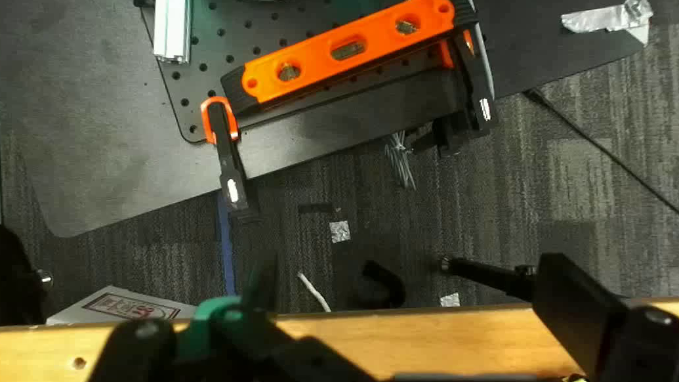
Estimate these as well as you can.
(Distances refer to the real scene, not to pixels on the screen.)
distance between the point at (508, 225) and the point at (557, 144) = 9.9 inches
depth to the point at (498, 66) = 18.4 inches
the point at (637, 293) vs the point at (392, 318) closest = the point at (392, 318)
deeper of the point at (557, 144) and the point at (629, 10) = the point at (557, 144)
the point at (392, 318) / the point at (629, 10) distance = 14.8 inches
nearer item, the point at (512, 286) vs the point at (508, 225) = the point at (512, 286)
